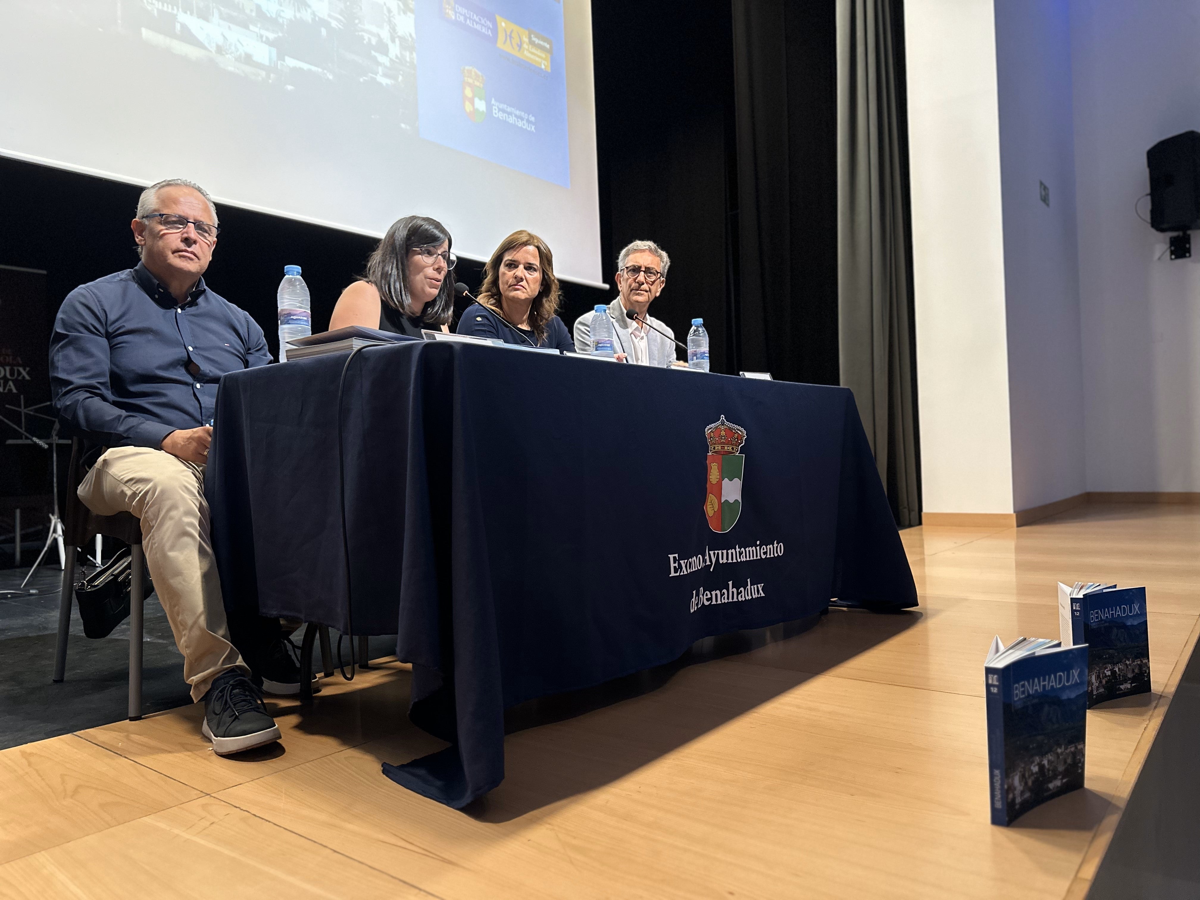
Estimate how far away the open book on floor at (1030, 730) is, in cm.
96.1
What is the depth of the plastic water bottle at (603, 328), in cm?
210.4
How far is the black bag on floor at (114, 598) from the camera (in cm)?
169.9
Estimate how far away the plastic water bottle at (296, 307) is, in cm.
178.5
